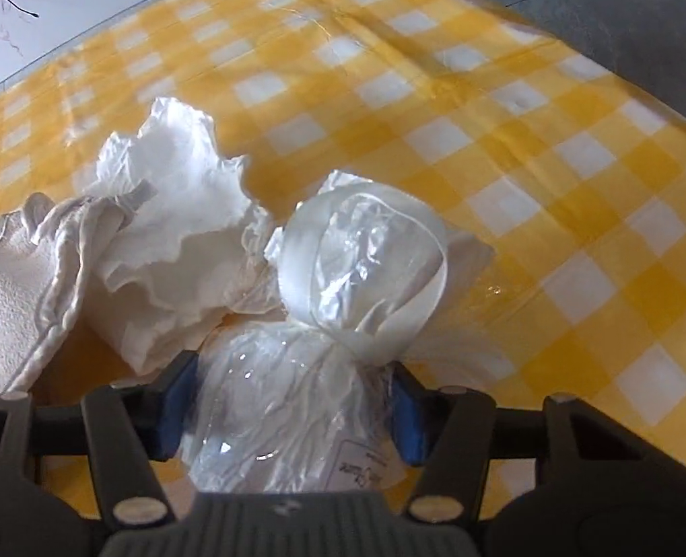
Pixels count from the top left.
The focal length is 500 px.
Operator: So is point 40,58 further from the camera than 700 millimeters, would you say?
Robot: Yes
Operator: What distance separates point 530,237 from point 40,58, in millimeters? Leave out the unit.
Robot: 1634
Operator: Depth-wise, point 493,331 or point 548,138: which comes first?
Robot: point 493,331
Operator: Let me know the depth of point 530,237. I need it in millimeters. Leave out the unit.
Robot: 228
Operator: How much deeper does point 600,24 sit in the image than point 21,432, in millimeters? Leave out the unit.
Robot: 915
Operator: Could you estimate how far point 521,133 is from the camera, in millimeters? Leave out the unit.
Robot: 262
